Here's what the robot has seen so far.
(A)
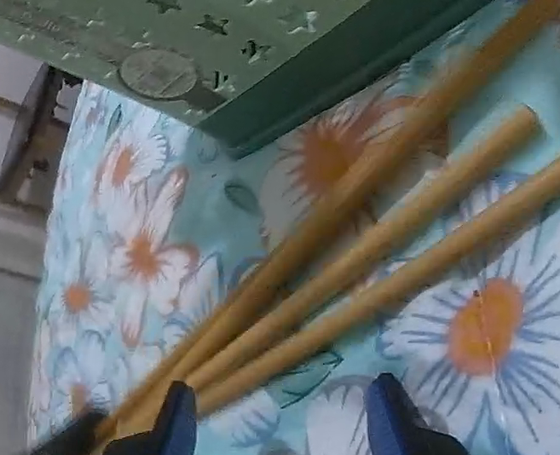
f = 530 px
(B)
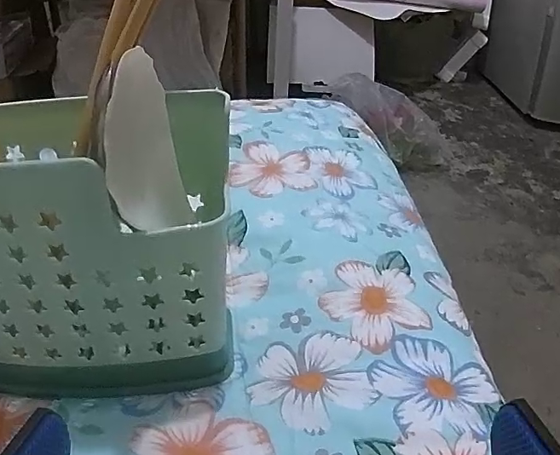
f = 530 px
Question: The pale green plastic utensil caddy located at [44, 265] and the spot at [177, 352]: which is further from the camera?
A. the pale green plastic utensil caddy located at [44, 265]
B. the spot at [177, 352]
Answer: B

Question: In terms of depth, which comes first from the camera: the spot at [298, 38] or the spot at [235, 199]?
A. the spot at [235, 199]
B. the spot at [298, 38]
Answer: A

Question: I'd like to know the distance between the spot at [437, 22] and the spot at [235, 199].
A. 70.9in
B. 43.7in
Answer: A

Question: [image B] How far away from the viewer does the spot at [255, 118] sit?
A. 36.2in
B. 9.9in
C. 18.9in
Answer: C

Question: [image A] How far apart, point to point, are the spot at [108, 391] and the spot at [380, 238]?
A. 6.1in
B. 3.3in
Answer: A

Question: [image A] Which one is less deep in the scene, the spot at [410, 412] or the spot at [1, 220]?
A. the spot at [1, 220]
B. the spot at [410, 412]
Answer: B

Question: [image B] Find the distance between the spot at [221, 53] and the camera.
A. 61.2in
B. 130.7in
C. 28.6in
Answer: A

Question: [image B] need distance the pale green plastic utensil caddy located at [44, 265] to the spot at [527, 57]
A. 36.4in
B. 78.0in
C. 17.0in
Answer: B

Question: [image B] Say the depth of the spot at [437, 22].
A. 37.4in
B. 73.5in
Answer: B

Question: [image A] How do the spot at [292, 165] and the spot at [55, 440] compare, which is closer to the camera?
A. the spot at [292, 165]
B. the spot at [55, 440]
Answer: A

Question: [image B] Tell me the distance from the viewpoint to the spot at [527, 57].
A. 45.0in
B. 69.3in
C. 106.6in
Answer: B

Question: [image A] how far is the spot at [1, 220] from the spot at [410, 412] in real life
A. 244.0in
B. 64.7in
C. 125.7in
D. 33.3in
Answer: B

